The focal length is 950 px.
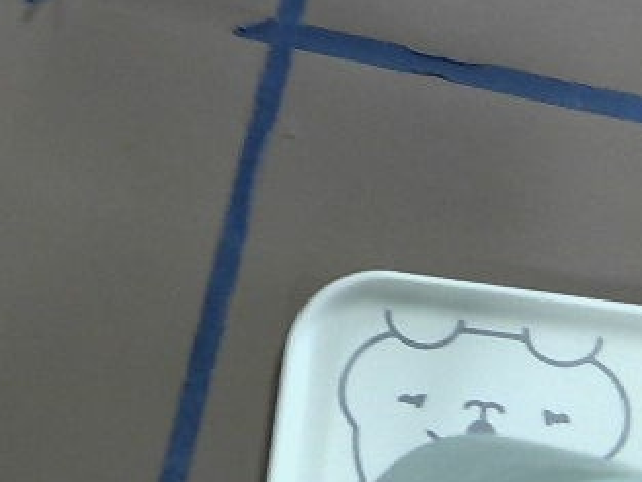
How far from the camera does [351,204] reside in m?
0.352

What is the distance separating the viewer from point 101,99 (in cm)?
34.7

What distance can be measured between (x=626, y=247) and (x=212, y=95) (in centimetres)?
16.2

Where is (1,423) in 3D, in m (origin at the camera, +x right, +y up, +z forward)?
(-0.116, -0.066, 0.346)

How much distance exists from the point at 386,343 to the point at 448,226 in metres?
0.048

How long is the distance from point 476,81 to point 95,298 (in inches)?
6.40

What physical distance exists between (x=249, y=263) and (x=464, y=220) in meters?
0.081

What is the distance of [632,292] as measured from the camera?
0.357 m

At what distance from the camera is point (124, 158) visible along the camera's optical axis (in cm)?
34.8

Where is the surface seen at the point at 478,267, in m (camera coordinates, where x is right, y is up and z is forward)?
(0.058, -0.009, 0.354)

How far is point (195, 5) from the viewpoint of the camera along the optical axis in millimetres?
348

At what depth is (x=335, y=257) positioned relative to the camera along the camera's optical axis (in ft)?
1.153

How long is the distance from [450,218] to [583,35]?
0.279 ft

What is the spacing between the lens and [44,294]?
0.347 meters

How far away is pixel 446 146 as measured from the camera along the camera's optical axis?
353 mm

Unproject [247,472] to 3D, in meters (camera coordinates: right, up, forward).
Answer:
(-0.027, -0.083, 0.350)

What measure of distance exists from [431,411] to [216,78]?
14.4 centimetres

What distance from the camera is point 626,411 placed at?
0.355 meters
